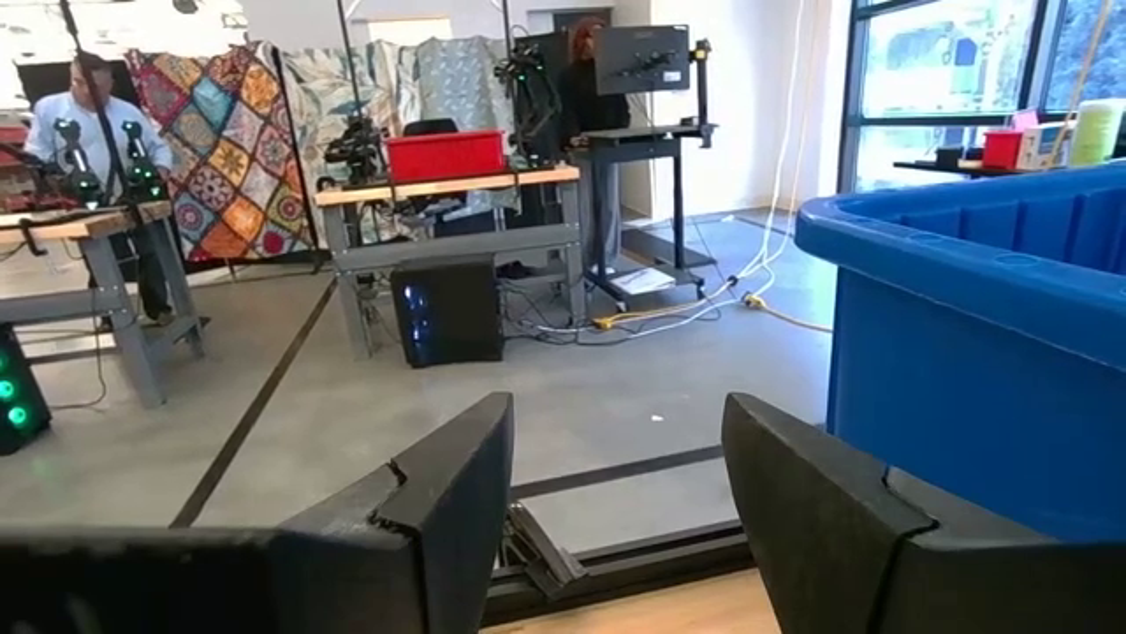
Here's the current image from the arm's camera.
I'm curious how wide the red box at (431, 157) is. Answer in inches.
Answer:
My estimate is 7.9 inches.
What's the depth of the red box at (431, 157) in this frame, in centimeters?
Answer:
264.6 centimeters, roughly.
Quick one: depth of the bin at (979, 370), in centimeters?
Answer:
I'd say 17.7 centimeters.
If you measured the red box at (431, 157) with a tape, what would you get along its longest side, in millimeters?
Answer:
531 millimeters or so.
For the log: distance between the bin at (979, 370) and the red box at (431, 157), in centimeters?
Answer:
approx 270.0 centimeters
